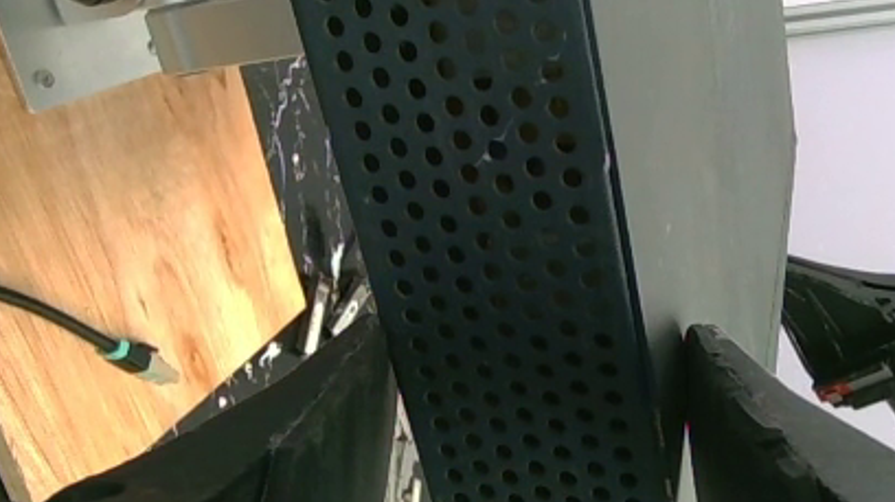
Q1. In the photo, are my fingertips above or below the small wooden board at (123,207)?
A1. In the photo, the fingertips are below the small wooden board at (123,207).

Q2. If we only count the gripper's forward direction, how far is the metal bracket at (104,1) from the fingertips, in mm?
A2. Roughly 224 millimeters ahead of the tips.

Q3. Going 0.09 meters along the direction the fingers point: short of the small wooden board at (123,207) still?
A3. Yes.

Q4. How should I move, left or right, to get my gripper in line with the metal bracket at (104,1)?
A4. Left, as far as I can tell.

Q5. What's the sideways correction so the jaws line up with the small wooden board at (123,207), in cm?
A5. I'd say 21.0 centimeters left.

